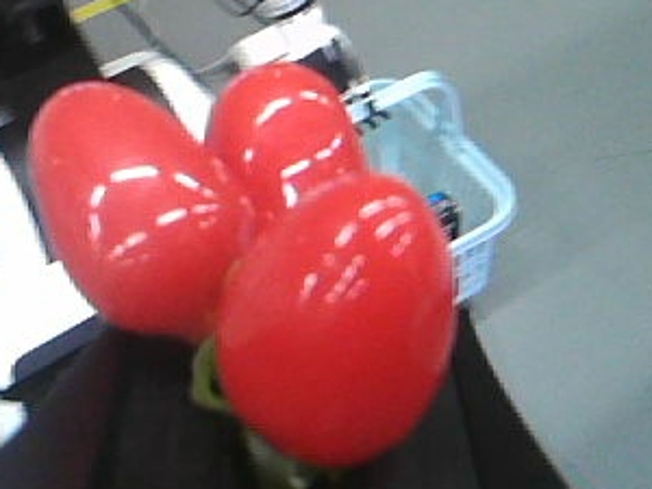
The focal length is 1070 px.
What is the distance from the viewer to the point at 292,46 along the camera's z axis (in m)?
1.28

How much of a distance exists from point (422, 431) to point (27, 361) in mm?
1160

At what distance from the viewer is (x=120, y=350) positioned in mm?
108

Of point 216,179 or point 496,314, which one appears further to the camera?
point 496,314

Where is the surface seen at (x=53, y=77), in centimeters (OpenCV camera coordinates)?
(-33.1, -20.1, 127.5)

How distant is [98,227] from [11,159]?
45.43 inches

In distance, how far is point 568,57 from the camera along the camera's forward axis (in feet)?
6.47

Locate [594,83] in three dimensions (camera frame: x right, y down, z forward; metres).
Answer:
(0.476, -0.285, 1.903)

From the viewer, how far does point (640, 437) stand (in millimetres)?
1367

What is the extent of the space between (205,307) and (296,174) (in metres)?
0.02

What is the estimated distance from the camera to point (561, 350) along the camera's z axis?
4.844ft

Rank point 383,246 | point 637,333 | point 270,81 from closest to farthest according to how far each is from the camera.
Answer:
point 383,246 < point 270,81 < point 637,333

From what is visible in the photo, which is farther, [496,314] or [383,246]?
[496,314]

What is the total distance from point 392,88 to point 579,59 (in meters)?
0.74

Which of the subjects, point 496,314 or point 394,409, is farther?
point 496,314

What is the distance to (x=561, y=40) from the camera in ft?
6.62

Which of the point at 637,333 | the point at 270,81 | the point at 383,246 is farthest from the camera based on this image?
the point at 637,333

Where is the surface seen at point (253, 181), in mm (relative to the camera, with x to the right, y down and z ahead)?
(-8, -6, 111)

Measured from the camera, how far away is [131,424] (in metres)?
0.10

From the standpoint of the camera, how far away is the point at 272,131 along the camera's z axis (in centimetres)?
11.5

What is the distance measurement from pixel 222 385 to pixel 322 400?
0.43 inches

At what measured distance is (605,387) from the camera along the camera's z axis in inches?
56.11
